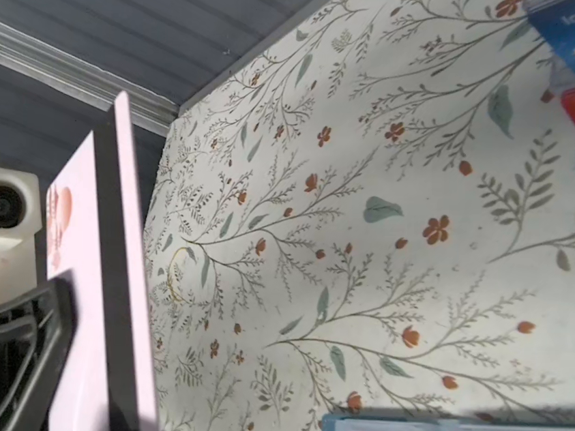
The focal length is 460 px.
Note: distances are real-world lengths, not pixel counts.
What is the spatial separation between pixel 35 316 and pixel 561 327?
231mm

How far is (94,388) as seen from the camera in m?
0.093

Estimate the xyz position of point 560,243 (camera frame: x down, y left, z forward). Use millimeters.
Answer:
(11, -116, 270)

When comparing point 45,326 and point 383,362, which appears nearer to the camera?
point 45,326

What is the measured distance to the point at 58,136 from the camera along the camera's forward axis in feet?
2.298

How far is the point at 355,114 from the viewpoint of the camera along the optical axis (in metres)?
0.408

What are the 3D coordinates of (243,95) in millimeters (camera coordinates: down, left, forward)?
(-139, 56, 582)

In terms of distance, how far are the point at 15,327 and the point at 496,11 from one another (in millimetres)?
329

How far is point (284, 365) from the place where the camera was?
0.378m

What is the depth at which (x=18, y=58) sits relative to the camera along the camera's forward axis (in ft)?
2.142

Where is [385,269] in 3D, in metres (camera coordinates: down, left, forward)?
(0.032, -0.056, 0.338)

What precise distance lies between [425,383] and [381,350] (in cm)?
3.2

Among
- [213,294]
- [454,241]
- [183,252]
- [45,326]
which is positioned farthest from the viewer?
[183,252]

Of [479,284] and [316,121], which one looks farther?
[316,121]

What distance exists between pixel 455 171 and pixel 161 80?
0.549m

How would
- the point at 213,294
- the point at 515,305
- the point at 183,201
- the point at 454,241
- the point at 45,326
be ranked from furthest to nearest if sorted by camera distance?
1. the point at 183,201
2. the point at 213,294
3. the point at 454,241
4. the point at 515,305
5. the point at 45,326

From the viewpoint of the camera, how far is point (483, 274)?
290 mm

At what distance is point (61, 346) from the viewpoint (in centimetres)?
10.2

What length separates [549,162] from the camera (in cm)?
28.5

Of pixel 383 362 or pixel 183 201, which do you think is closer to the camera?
pixel 383 362

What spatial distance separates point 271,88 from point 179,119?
0.261m

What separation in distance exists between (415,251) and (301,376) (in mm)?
117

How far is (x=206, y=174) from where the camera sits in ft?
1.964
